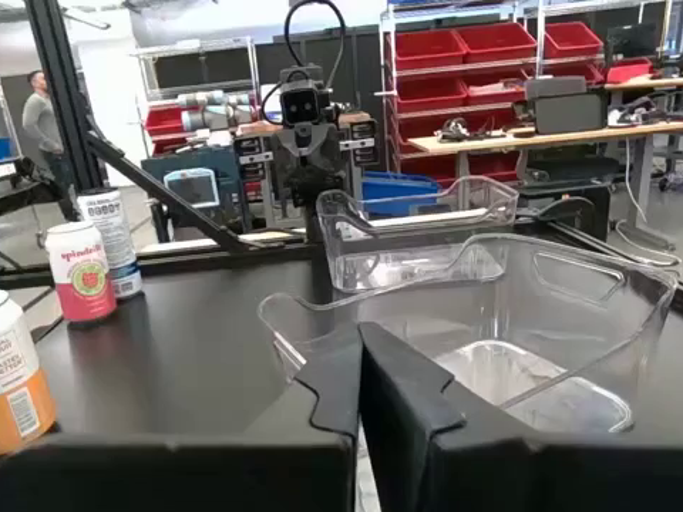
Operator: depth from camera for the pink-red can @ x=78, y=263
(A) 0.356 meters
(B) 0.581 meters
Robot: B
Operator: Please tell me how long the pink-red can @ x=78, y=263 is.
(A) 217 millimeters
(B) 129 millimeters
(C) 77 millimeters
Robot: B
